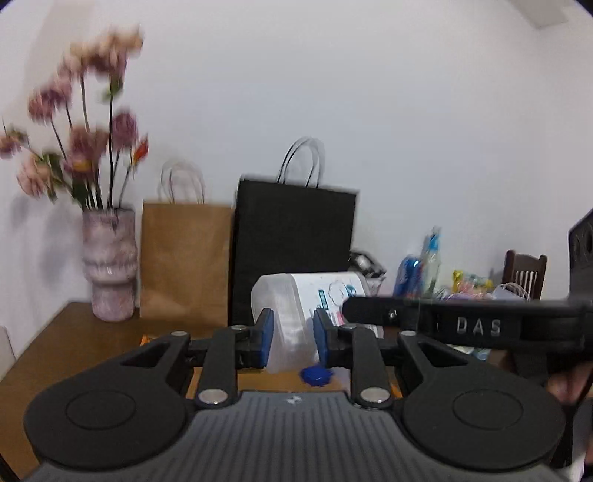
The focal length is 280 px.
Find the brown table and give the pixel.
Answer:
[74, 345]

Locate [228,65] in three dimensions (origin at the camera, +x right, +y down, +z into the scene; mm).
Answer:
(-163, -442, 555)

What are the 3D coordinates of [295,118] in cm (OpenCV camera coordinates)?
(0.1, -31.6, 63.1)

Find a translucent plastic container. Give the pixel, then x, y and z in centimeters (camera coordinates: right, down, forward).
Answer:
[292,296], at (-0.2, 2.9, 16.2)

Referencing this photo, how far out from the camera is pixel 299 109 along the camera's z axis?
0.63m

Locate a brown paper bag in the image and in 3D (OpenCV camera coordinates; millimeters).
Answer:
(185, 259), at (-239, 27, 569)

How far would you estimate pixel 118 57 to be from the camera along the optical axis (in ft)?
0.82

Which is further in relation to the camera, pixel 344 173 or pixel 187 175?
pixel 344 173

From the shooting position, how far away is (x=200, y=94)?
55.6 centimetres

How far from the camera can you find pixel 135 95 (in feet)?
1.67

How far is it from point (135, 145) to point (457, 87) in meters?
0.99

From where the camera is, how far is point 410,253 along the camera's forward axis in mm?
813

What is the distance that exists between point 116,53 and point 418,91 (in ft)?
2.65

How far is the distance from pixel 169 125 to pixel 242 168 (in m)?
0.21

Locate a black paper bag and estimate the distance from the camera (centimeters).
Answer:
(292, 241), 58.2 centimeters

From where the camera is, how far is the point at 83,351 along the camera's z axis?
37.3 cm

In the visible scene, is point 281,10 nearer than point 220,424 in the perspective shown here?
No

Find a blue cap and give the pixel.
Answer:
(315,375)

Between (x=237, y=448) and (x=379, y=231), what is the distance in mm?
768

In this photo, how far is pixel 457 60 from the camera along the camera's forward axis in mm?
716

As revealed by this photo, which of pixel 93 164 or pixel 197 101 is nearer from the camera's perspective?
pixel 93 164

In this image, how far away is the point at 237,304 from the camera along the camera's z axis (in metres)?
0.58
